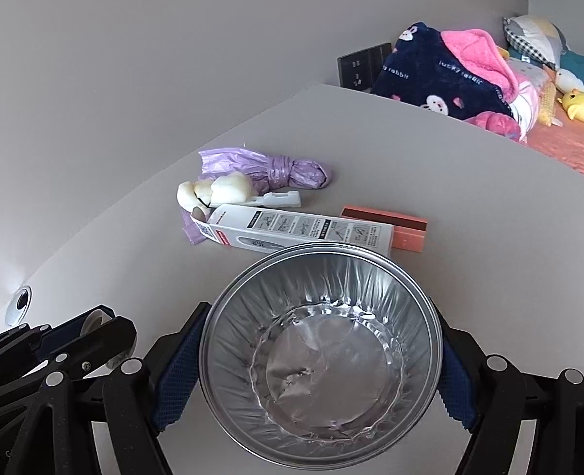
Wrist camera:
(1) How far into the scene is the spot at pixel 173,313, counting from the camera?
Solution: 21.6 centimetres
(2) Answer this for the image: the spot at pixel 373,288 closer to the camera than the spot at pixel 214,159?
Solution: yes
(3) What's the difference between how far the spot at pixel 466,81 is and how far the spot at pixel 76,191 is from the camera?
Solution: 10.2 centimetres
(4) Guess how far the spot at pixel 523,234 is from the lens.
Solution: 19.4 centimetres
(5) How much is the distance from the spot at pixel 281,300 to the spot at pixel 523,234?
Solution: 21.3 centimetres
